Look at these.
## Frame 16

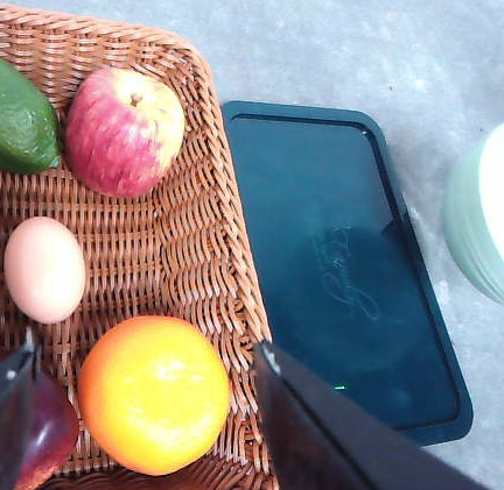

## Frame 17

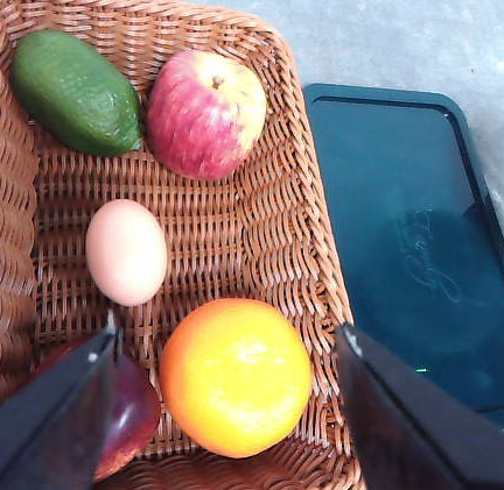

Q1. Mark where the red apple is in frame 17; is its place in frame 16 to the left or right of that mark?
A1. left

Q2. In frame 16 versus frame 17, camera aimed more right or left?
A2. right

